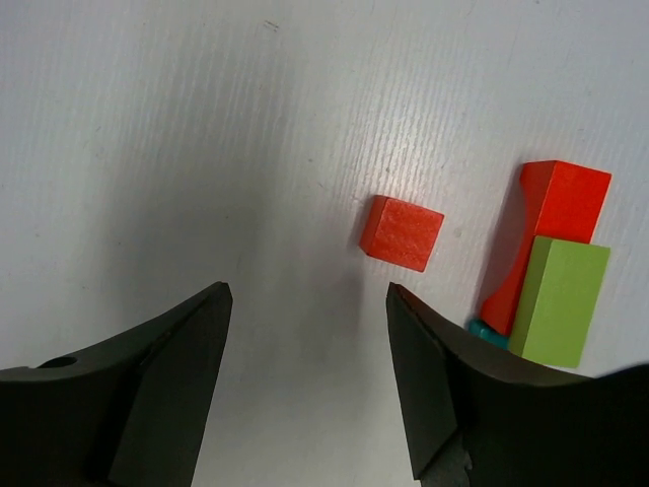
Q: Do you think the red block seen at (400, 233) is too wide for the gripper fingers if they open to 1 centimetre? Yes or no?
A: Yes.
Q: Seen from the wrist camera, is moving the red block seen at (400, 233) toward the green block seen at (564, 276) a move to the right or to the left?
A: right
